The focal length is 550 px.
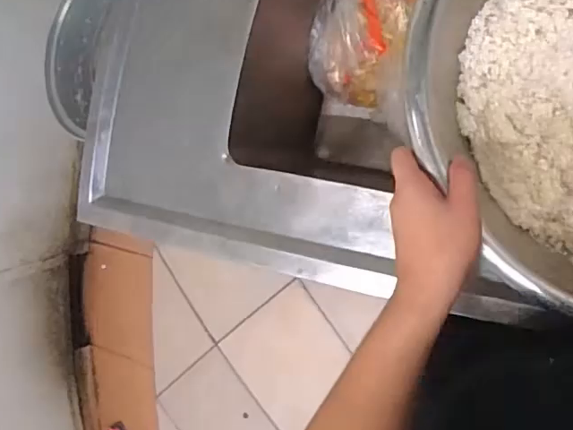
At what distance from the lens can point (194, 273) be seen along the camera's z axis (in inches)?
72.86

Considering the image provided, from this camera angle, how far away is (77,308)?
2133 millimetres

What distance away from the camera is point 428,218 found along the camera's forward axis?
437 mm

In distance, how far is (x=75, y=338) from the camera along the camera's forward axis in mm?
2150

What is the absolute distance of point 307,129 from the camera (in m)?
0.939

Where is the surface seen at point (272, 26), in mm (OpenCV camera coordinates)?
(-37, -262, 759)

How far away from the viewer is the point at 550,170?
51.2 cm

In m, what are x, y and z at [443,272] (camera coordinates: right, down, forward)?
(0.123, 0.045, 0.416)

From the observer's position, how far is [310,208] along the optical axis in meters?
0.695

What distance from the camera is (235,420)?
1.848m

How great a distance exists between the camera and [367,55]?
836 millimetres

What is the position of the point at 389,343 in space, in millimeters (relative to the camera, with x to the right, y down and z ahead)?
(76, 96, 404)

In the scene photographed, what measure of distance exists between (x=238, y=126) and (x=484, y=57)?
1.194ft
